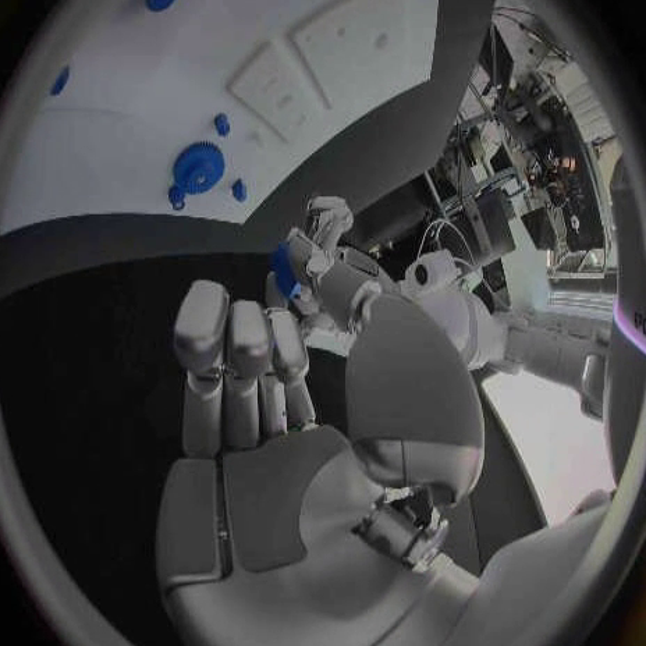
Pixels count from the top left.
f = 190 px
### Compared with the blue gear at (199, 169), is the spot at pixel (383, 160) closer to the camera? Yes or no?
No.

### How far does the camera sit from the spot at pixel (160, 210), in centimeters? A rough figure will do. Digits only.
17

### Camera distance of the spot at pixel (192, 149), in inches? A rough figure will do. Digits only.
5

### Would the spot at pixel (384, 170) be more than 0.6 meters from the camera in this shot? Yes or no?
No.

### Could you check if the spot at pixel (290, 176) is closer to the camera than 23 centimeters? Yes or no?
No.

